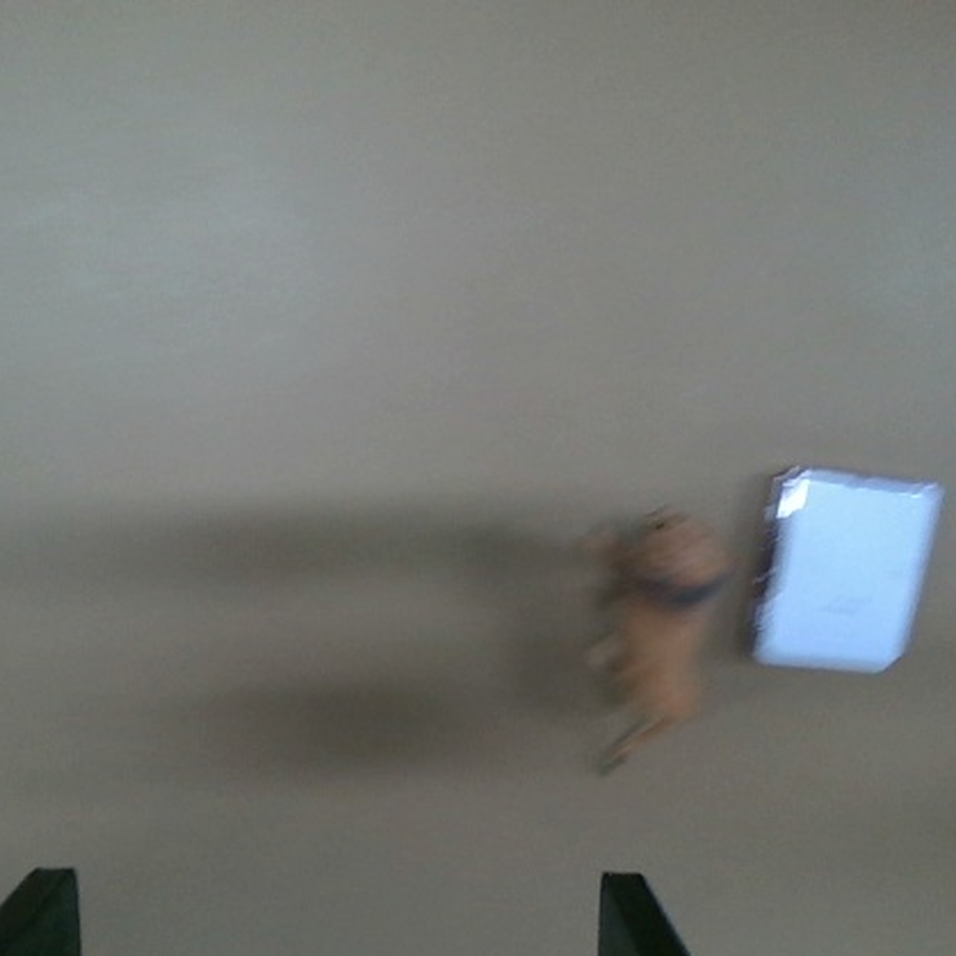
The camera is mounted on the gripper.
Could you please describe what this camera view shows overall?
A small, blurry orange-brown figure shaped like an animal lies on a plain grey-brown surface, with a pale, shiny rectangular object to its right. Soft shadows stretch across the surface to the left of the figure. The dark tips of the gripper show at the bottom edge of the photo.
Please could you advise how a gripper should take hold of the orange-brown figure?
Gently, around the middle of its body.
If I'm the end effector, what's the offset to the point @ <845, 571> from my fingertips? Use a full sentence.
My fingers reach the point @ <845, 571> once I move 21.6 centimeters right, 3.5 centimeters up and 24.5 centimeters forward.
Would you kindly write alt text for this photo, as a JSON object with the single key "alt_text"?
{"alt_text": "Blurry wrist-camera view of a small orange-brown animal-like figure beside a pale, shiny rectangular object on a plain surface, with dark gripper tips at the bottom edge."}
